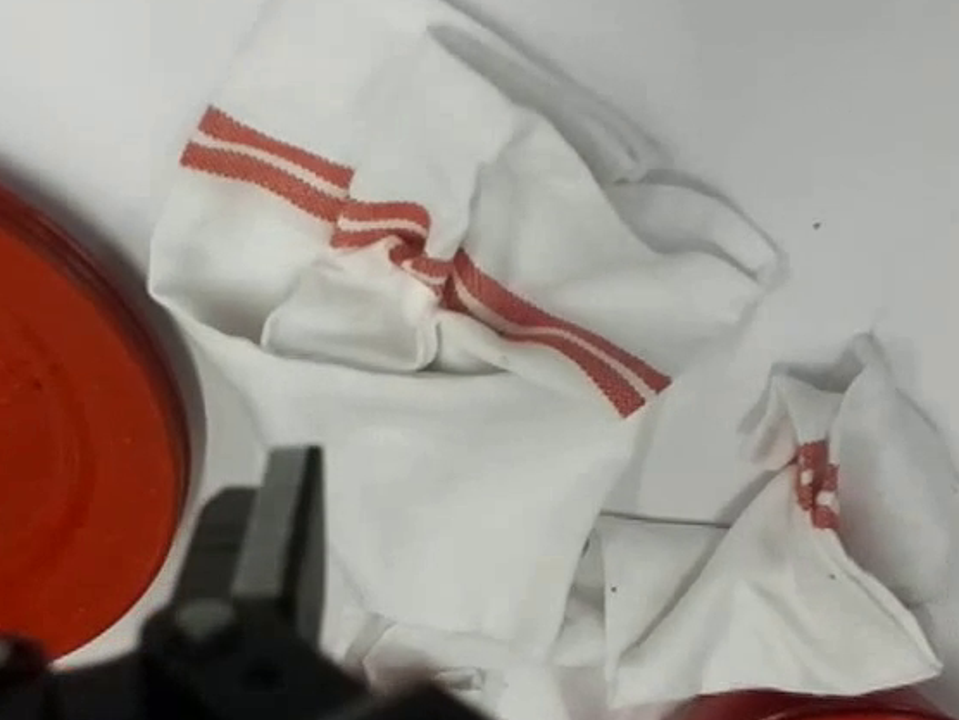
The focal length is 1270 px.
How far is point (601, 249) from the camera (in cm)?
43.8
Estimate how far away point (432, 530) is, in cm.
51.6
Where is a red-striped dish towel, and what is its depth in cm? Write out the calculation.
Position in the image: (437, 273)
Endpoints: (169, 194), (625, 464)
Apparent size = √((625 − 169)² + (464 − 194)²) = 530 px
Physical size ≈ 19.3 cm
Depth = focal length × physical size / apparent size = 1270 × 19.3 / 530 = 46.2 cm
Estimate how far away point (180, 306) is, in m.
0.47
